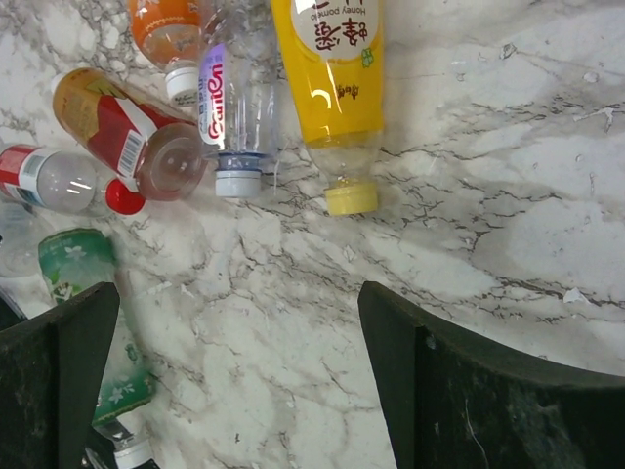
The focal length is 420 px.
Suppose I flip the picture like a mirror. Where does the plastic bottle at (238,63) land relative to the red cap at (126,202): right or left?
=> Left
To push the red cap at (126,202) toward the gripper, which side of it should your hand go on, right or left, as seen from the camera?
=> Left
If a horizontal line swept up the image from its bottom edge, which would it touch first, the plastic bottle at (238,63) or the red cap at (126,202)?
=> The red cap
